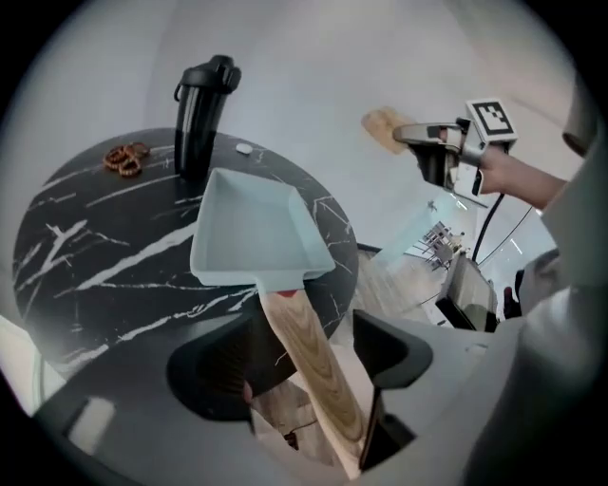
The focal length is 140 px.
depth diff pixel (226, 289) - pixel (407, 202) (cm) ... -113.2
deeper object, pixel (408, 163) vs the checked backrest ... not in the image
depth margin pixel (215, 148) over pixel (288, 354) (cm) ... 22.9
